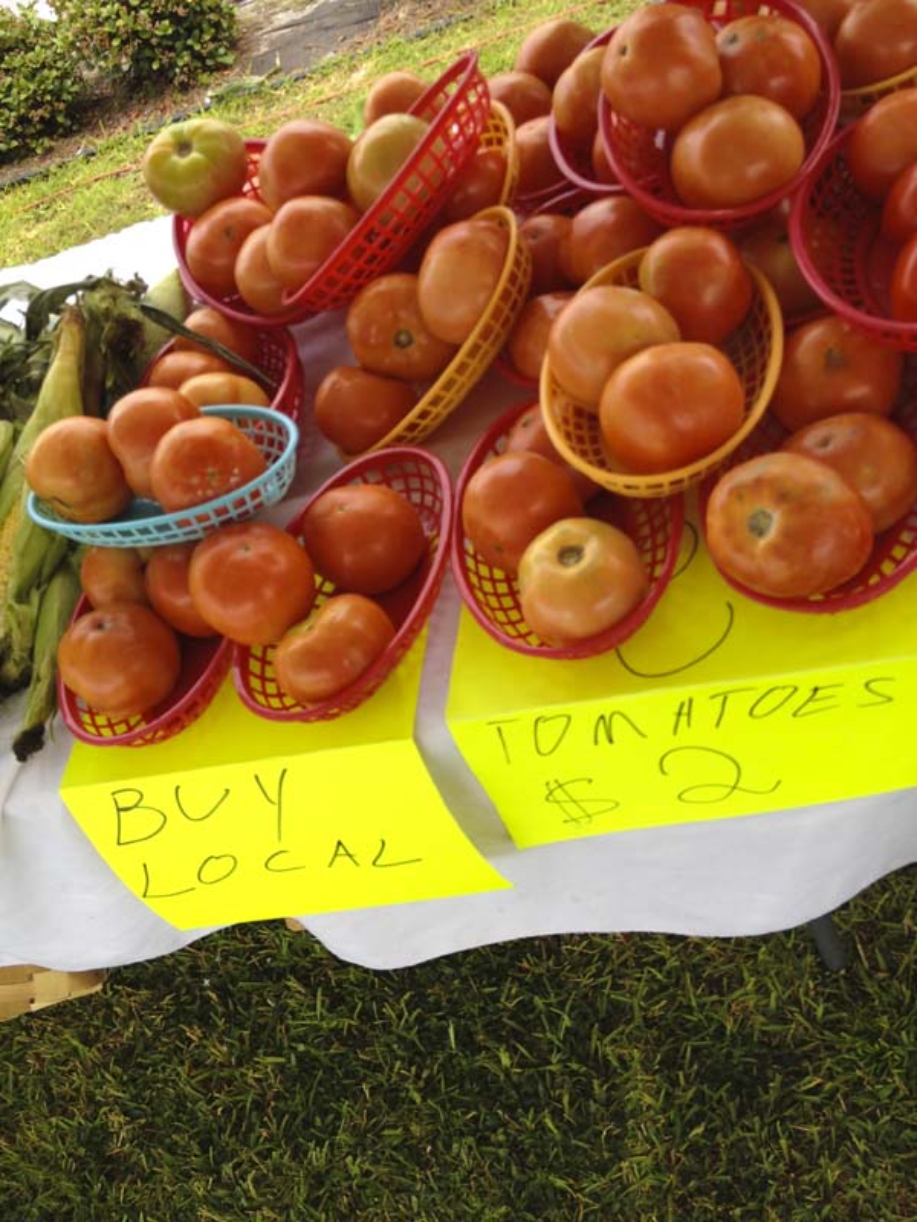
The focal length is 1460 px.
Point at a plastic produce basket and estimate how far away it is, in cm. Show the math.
Position in the image: (387, 211)
Edges: (243, 321), (488, 104)
Span in pixels = sqrt((488 - 243)**2 + (321 - 104)**2) = 327 px
True span ~ 26.2 cm
Distance = focal length * true span / span in pixels = 1460 * 26.2 / 327 = 117.0 cm
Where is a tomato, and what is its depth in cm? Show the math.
Position in the image: (787, 526)
Edges: (706, 507), (871, 546)
Span in pixels = sqrt((871 - 706)**2 + (546 - 507)**2) = 170 px
True span ~ 10.7 cm
Distance = focal length * true span / span in pixels = 1460 * 10.7 / 170 = 91.9 cm
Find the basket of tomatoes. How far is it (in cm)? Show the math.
Position in the image: (555, 547)
Edges: (469, 455), (635, 630)
Span in pixels = sqrt((635 - 469)**2 + (630 - 455)**2) = 241 px
True span ~ 16.5 cm
Distance = focal length * true span / span in pixels = 1460 * 16.5 / 241 = 100.0 cm
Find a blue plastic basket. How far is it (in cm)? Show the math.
Position in the image: (205, 514)
Edges: (68, 538), (297, 443)
Span in pixels = sqrt((297 - 68)**2 + (538 - 443)**2) = 248 px
True span ~ 18.1 cm
Distance = focal length * true span / span in pixels = 1460 * 18.1 / 248 = 106.6 cm
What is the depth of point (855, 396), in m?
0.979
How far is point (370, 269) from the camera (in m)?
1.192
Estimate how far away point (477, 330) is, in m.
1.109
